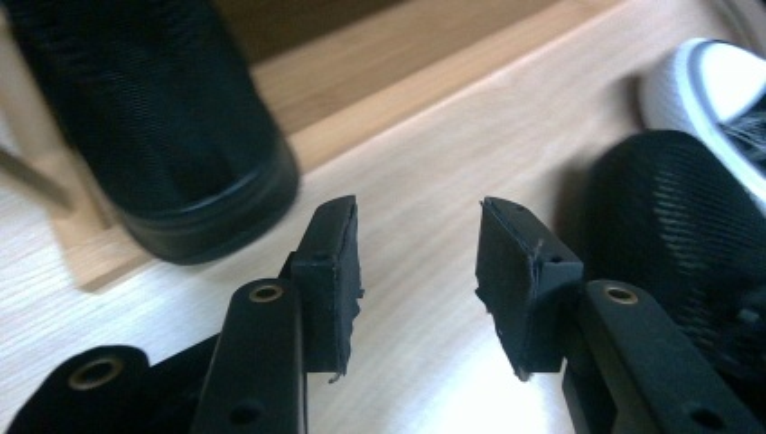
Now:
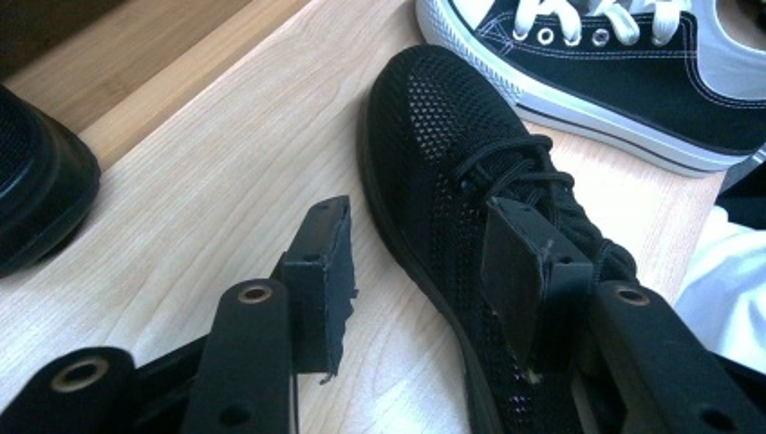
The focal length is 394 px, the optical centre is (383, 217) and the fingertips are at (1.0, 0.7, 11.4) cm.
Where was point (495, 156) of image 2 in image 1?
out of view
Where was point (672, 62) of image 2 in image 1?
out of view
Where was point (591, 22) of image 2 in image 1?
out of view
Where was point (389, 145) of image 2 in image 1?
[619, 233]
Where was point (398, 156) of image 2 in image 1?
[630, 249]
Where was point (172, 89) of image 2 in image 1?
[378, 114]
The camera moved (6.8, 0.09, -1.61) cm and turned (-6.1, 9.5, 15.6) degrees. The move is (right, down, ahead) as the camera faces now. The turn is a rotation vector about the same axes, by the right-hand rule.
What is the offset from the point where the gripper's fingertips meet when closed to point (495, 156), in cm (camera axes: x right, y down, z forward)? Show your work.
Same point in image 1: out of view, so can't triangulate
Depth by eye ≈ 17.1 cm
Right of the camera = (x - centre x) * depth / focal length = (495 - 383) * 17.1 / 394 = 4.9 cm
Down from the camera = (y - centre y) * depth / focal length = (156 - 217) * 17.1 / 394 = -2.6 cm
Offset = (right, down, depth) - fingertips = (4.9, -2.6, 17.1) - (1.0, 0.7, 11.4) = (3.9, -3.3, 5.7) cm
Between the fingers? no
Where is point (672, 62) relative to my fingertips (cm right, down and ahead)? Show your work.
Same point in image 1: out of view, so can't triangulate
Depth by eye ≈ 23.4 cm
Right of the camera ≈ 17.4 cm
Down from the camera ≈ -9.3 cm
Offset = (right, down, depth) - fingertips = (17.4, -9.3, 23.4) - (1.0, 0.7, 11.4) = (16.4, -10.0, 12.0) cm
Between the fingers? no
